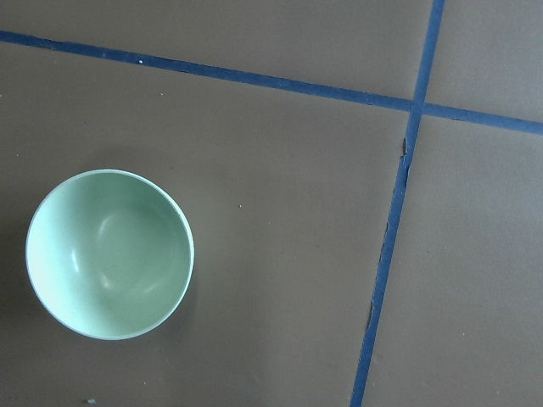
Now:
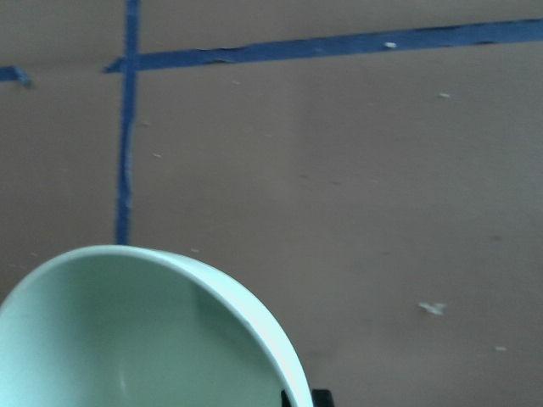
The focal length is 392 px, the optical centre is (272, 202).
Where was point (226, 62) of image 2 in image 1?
[50, 48]
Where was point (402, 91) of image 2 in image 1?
[143, 88]
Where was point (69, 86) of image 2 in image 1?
out of view
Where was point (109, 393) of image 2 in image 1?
out of view
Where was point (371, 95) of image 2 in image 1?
[127, 86]
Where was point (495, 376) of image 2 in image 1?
[162, 233]
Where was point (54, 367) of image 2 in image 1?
out of view
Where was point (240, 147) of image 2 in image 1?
[53, 101]
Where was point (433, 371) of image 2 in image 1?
[135, 230]
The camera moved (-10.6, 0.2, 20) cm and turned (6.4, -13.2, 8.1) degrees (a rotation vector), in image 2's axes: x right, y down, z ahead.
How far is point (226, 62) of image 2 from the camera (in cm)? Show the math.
Same point in image 1: (50, 48)
Lens distortion: small
With the camera's turn undone = (50, 48) rotated by (-6.4, 13.2, -8.1) degrees = (148, 131)
Shift in x = 148 − 226 = -78 px
Pixels from centre = 148 − 272 = -124 px
Depth = (focal length × move right − pixels from centre × move ahead) / shift = (392 × (-10.6) − (-124) × 20) / (-78) = (-4155.2 − (-2480)) / (-78) = -1675.2 / (-78) = 21.5 cm
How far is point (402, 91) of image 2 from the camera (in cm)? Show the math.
Same point in image 1: (143, 88)
Lens distortion: small
With the camera's turn undone = (143, 88) rotated by (-6.4, 13.2, -8.1) degrees = (229, 150)
Shift in x = 229 − 402 = -173 px
Pixels from centre = 229 − 272 = -43 px
Depth = (focal length × move right − pixels from centre × move ahead) / shift = (392 × (-10.6) − (-43) × 20) / (-173) = (-4155.2 − (-860)) / (-173) = -3295.2 / (-173) = 19.0 cm
